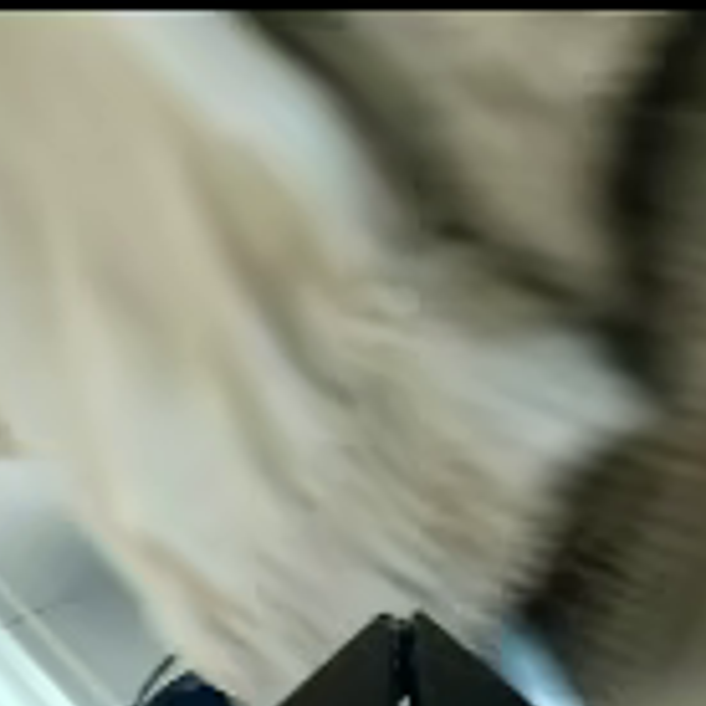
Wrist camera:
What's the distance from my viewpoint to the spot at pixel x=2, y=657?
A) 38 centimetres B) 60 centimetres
B) 60 centimetres
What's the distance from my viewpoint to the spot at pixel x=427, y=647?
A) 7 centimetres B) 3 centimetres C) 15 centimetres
C) 15 centimetres
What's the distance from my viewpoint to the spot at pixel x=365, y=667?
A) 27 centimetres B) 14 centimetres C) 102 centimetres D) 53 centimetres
B) 14 centimetres
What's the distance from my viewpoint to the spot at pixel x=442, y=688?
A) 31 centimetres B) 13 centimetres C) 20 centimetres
B) 13 centimetres
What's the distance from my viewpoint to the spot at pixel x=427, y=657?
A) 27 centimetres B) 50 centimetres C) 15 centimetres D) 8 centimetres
C) 15 centimetres
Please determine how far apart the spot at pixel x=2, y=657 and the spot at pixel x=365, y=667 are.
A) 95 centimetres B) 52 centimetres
B) 52 centimetres
